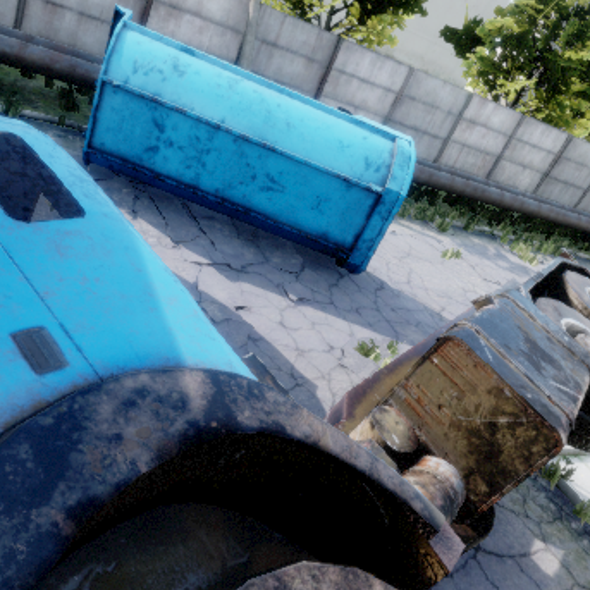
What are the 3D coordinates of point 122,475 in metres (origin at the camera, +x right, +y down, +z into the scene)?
(-0.47, 0.48, 1.53)

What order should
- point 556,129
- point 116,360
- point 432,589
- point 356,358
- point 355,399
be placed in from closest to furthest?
1. point 116,360
2. point 355,399
3. point 432,589
4. point 356,358
5. point 556,129

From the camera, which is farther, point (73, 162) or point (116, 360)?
point (73, 162)

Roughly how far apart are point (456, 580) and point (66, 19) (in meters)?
14.7

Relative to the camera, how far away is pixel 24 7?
1308cm

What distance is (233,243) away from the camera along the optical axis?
1014cm

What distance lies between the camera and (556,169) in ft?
76.1

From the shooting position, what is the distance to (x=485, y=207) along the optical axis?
72.8 ft

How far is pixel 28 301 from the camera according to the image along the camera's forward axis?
6.05ft

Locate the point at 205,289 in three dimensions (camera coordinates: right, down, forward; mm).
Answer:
(-1373, -109, 8411)

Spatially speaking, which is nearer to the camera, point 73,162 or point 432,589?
point 73,162

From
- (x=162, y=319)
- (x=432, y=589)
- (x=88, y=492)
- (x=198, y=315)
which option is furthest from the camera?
(x=432, y=589)

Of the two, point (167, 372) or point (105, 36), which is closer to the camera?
point (167, 372)

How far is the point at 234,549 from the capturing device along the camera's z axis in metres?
2.15

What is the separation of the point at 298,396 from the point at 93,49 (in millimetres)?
11867

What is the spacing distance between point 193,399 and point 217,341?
42cm

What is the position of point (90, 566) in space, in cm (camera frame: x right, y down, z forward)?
(-66, 87, 184)

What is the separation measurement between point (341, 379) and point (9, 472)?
6764 mm

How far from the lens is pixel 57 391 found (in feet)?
5.48

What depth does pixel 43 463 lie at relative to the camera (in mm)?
1436

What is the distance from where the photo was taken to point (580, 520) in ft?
24.6

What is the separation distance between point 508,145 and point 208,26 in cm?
1279

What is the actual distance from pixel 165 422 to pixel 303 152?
26.9 feet
